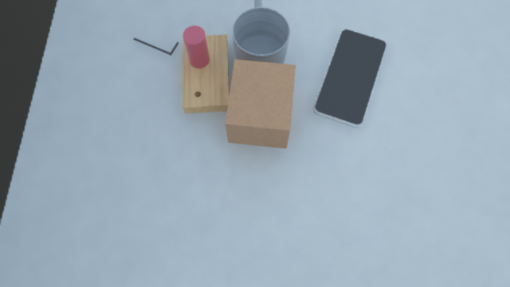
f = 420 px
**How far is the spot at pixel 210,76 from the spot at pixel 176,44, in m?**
0.09 m

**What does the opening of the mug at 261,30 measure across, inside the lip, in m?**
0.07 m

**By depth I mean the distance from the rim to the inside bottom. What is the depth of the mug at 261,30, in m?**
0.06 m

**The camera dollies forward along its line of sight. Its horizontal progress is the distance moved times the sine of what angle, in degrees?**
21°

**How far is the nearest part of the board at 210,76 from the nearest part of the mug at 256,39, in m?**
0.01 m

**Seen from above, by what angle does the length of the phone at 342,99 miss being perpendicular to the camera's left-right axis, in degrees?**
20°

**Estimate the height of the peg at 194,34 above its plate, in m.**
0.06 m

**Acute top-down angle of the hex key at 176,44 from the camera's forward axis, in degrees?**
65°

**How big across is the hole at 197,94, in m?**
0.01 m

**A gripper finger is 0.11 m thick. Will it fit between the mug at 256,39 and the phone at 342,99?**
No

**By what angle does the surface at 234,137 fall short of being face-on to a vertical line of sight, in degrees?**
90°

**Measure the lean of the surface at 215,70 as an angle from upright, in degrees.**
90°

